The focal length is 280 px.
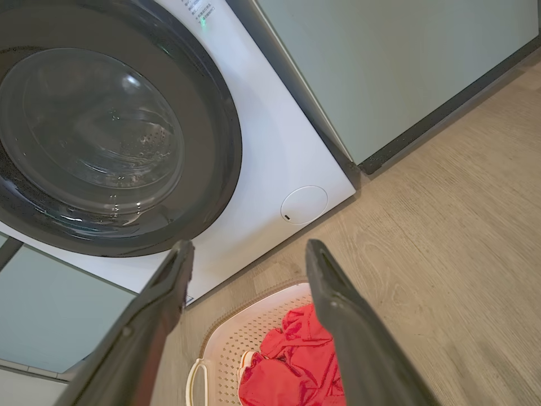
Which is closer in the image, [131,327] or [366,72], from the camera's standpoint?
[131,327]

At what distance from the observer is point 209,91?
41.1 centimetres

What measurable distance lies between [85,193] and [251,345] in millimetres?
457

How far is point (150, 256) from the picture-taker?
63.9 centimetres

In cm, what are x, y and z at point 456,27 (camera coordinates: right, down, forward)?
(33.5, -31.6, 51.6)

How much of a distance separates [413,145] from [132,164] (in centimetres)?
63.7

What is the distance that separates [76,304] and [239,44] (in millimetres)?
762

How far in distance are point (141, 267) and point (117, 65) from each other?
1.501 feet

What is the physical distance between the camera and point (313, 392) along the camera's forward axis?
1.464ft

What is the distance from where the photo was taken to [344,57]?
1.620 ft

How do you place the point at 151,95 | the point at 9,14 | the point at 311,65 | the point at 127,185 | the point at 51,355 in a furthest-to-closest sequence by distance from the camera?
the point at 51,355 → the point at 127,185 → the point at 311,65 → the point at 151,95 → the point at 9,14

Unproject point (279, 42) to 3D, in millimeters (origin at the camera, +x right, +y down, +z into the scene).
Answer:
(13, -260, 451)

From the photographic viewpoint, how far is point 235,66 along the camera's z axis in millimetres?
440

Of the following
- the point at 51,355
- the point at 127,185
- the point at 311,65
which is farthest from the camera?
the point at 51,355

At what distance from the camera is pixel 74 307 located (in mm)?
709

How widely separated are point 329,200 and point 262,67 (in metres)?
0.339

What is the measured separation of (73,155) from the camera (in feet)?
1.545

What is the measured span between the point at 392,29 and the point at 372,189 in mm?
336

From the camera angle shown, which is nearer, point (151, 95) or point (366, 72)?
point (151, 95)

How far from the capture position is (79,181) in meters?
0.502

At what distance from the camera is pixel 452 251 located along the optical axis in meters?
0.512

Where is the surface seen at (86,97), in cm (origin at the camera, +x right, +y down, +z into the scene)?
(-29.6, -17.0, 41.8)

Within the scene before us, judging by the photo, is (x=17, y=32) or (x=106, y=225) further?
(x=106, y=225)
